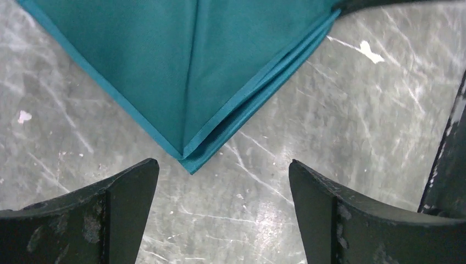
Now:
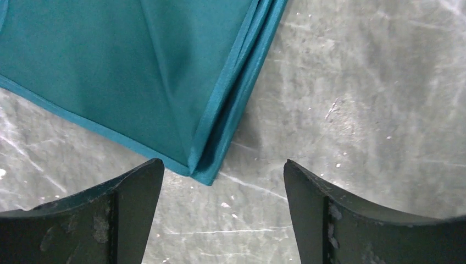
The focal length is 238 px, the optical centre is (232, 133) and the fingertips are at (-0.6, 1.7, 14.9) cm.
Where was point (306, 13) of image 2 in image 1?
[334, 70]
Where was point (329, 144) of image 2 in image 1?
[328, 165]
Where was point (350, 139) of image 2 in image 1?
[341, 165]
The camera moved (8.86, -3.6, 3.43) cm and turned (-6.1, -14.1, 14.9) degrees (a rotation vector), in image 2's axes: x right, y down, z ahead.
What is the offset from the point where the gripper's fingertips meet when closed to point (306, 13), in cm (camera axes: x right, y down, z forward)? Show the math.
In image 1: (334, 70)
Lens distortion: small
Corrected for the turn = (334, 70) rotated by (6.1, 14.1, -14.9) degrees = (391, -7)
Disparity in x = 391 - 306 = 85 px
Pixels from centre = 391 - 232 = 159 px
Depth = (focal length * move right - pixels from centre * move ahead) / disparity = (238 * 8.86 - 159 * 3.43) / 85 = (2108.68 - 545.37) / 85 = 1563.31 / 85 = 18.4 cm
Right of the camera = (x - centre x) * depth / focal length = (306 - 232) * 18.4 / 238 = 5.7 cm
Down from the camera = (y - centre y) * depth / focal length = (13 - 133) * 18.4 / 238 = -9.3 cm
From the fingertips = (right, down, depth) - fingertips = (5.7, -9.3, 18.4) - (-0.6, 1.7, 14.9) = (6.3, -11.0, 3.5) cm
Would closing now pinch that exact spot? no
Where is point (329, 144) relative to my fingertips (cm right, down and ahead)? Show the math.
In image 1: (328, 165)
Lens distortion: small
Corrected for the turn = (328, 165) rotated by (6.1, 14.1, -14.9) degrees = (407, 105)
Disparity in x = 407 - 329 = 78 px
Pixels from centre = 407 - 232 = 175 px
Depth = (focal length * move right - pixels from centre * move ahead) / disparity = (238 * 8.86 - 175 * 3.43) / 78 = (2108.68 - 600.25) / 78 = 1508.43 / 78 = 19.3 cm
Right of the camera = (x - centre x) * depth / focal length = (329 - 232) * 19.3 / 238 = 7.9 cm
Down from the camera = (y - centre y) * depth / focal length = (144 - 133) * 19.3 / 238 = 0.9 cm
From the fingertips = (right, down, depth) - fingertips = (7.9, 0.9, 19.3) - (-0.6, 1.7, 14.9) = (8.5, -0.8, 4.4) cm
Would closing now pinch that exact spot? no
